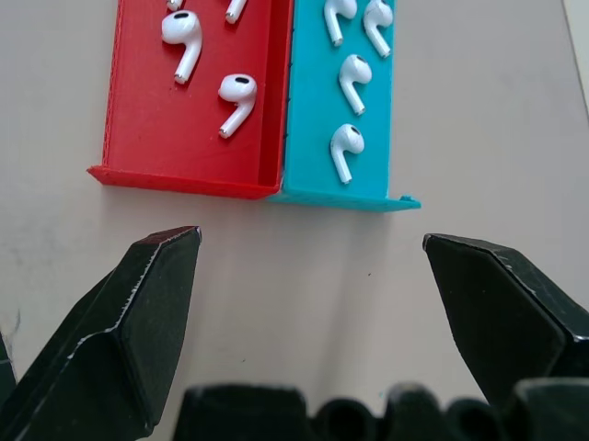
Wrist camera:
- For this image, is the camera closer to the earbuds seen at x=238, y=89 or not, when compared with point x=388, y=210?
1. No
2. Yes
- 2. Yes
